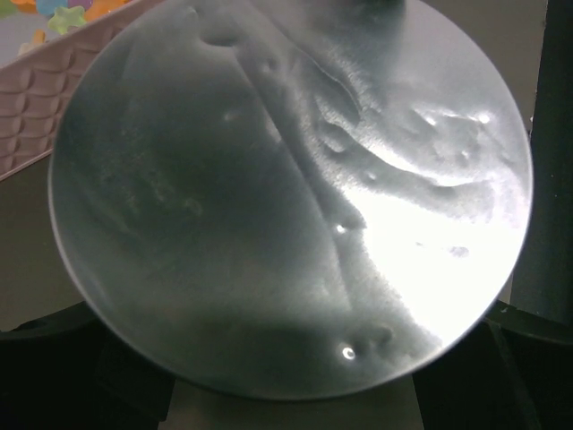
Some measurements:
[request] Say how far the tool tip is from the round shiny disc at pixel (291, 181).
[reply] Approximately 8.6 centimetres.
